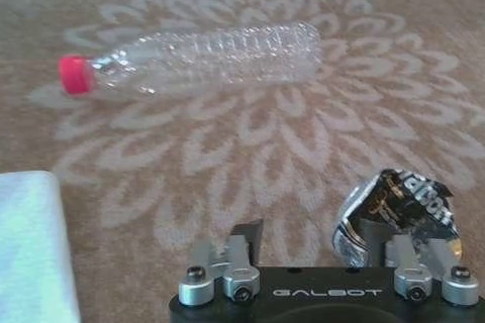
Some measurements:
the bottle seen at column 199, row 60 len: 23.7 cm
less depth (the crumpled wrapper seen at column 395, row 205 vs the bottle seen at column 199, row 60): The crumpled wrapper
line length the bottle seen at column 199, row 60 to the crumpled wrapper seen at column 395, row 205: 21.9 cm
